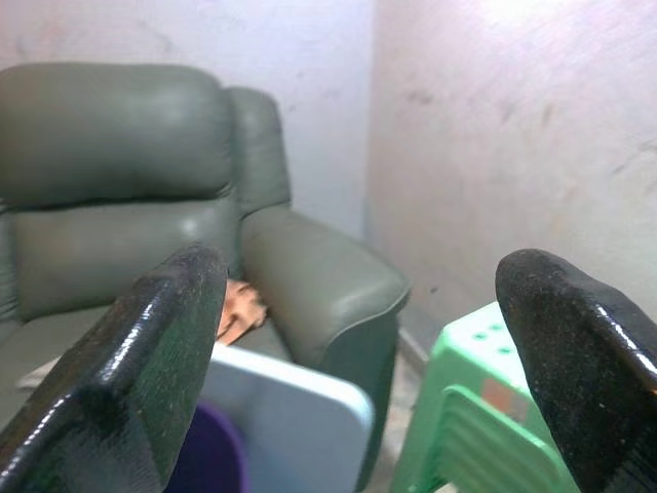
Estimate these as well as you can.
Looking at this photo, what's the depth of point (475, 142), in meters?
About 1.002 m from the camera.
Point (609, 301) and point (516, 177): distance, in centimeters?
About 91.6 cm.
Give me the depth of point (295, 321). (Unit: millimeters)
Somewhere near 809 mm.
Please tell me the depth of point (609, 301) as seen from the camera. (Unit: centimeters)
That's 6.9 cm.
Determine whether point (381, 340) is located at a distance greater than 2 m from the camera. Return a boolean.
false
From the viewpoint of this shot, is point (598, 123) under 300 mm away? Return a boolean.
false
